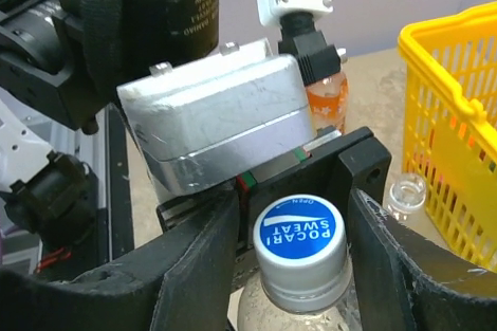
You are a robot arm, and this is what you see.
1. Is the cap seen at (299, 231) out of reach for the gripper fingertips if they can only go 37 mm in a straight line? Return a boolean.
False
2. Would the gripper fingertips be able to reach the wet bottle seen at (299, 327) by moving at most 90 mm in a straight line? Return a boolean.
True
